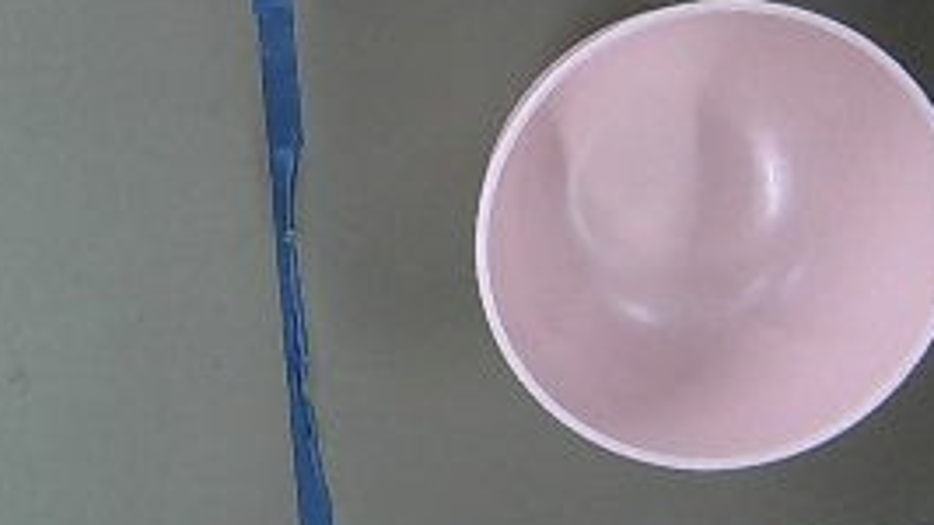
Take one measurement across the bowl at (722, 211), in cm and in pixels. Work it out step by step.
Actual size ≈ 11.8 cm
Edges: (720, 1), (720, 467)
Size in the image = 467 - 1 = 466 px
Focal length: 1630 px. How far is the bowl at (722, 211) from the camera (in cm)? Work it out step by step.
Depth = focal length × actual size / size in the image = 1630 × 11.8 / 466 = 41.3 cm
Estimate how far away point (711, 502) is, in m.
0.473
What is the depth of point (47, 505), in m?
0.472
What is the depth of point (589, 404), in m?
0.414
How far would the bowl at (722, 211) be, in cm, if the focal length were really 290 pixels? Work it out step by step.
Depth = focal length × actual size / size in the image = 290 × 11.8 / 466 = 7.3 cm
